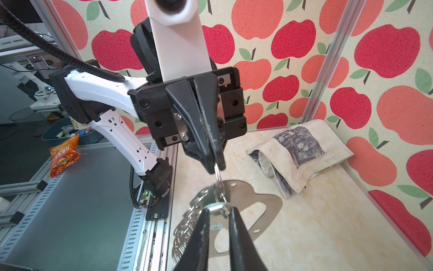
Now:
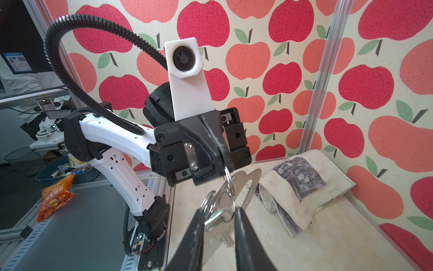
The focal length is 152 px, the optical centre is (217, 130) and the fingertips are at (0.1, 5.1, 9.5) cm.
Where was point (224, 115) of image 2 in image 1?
[222, 76]
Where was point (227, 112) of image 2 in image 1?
[226, 72]
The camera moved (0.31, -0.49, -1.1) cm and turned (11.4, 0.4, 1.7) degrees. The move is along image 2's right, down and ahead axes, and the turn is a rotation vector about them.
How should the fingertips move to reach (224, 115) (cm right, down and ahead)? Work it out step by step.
In image 1: (222, 76)
Lens distortion: small
Corrected for the turn = (222, 76) rotated by (-11.4, -0.4, -1.7) degrees = (220, 108)
Disparity in y = 108 - 115 = -7 px, too small to triangulate
Depth by eye ~ 16.8 cm
Right of the camera = (x - centre x) * depth / focal length = (224 - 217) * 16.8 / 152 = 0.8 cm
Down from the camera = (y - centre y) * depth / focal length = (115 - 130) * 16.8 / 152 = -1.7 cm
Offset = (right, down, depth) - fingertips = (0.8, -1.7, 16.8) - (0.1, 5.1, 9.5) = (0.7, -6.8, 7.3) cm
Between the fingers? no
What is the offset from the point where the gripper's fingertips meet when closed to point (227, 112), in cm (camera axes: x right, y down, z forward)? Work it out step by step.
In image 1: (226, 72)
Lens distortion: small
Corrected for the turn = (226, 72) rotated by (-11.4, -0.4, -1.7) degrees = (223, 104)
Disparity in y = 104 - 112 = -8 px, too small to triangulate
Depth by eye ~ 16.8 cm
Right of the camera = (x - centre x) * depth / focal length = (227 - 217) * 16.8 / 152 = 1.1 cm
Down from the camera = (y - centre y) * depth / focal length = (112 - 130) * 16.8 / 152 = -2.0 cm
Offset = (right, down, depth) - fingertips = (1.1, -2.0, 16.8) - (0.1, 5.1, 9.5) = (1.0, -7.1, 7.3) cm
Between the fingers? no
